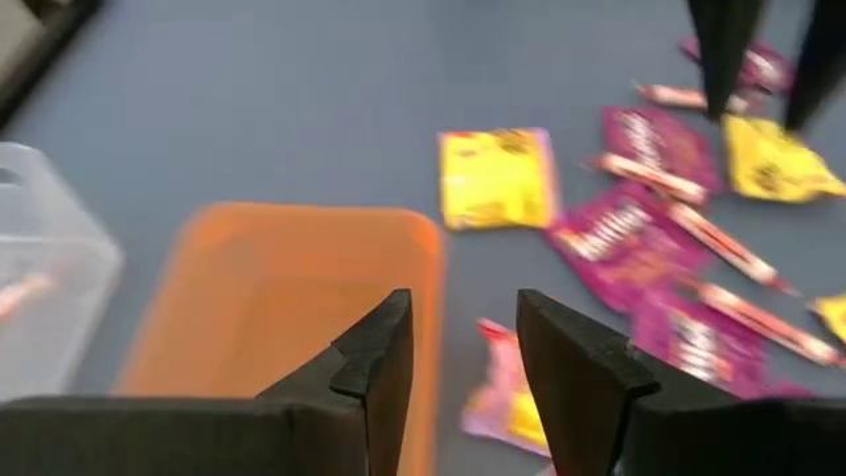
As seen in the frame, on which horizontal side of the fingertips is the orange bin at pixel [283, 270]?
Left.
Relative to the orange bin at pixel [283, 270], which way is the candy stick at pixel [735, 253] in the photo: right or left?
Right.
After a forward step of 0.06 meters, would the gripper's fingertips sit beyond the orange bin at pixel [283, 270]?
No.
Would the gripper's fingertips stop short of the candy stick at pixel [735, 253] on a forward move of 0.08 meters?
Yes.
